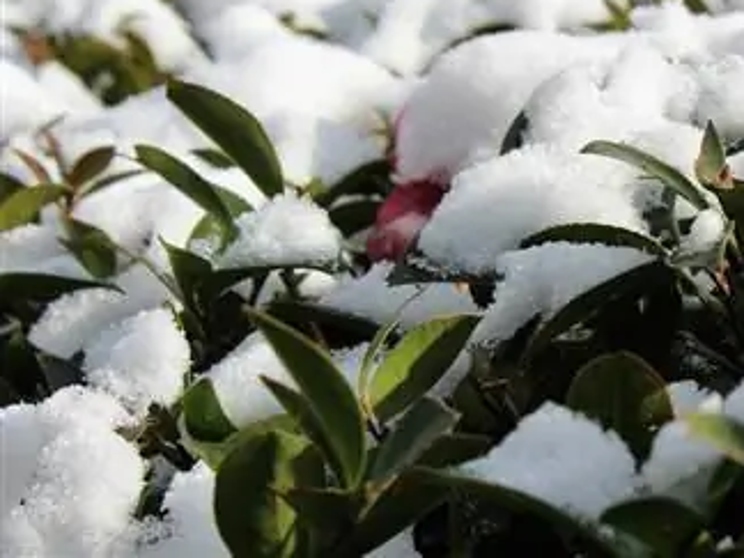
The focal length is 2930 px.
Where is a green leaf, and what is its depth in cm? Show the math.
Position in the image: (322, 398)
Edges: (258, 313), (361, 476)
Size in the image = √((361 − 258)² + (476 − 313)²) = 193 px
Real size ≈ 5.0 cm
Distance = focal length × real size ÷ size in the image = 2930 × 5.0 ÷ 193 = 75.9 cm
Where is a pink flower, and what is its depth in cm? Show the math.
Position in the image: (403, 210)
Edges: (391, 260), (405, 109)
Size in the image = √((405 − 391)² + (260 − 109)²) = 152 px
Real size ≈ 5.2 cm
Distance = focal length × real size ÷ size in the image = 2930 × 5.2 ÷ 152 = 100.2 cm
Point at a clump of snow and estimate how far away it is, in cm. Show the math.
Position in the image: (527, 203)
Edges: (421, 235), (632, 175)
Size in the image = √((632 − 421)² + (235 − 175)²) = 219 px
Real size ≈ 6.7 cm
Distance = focal length × real size ÷ size in the image = 2930 × 6.7 ÷ 219 = 89.6 cm
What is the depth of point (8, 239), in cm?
107.1
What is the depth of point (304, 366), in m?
0.76
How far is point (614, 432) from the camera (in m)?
0.77
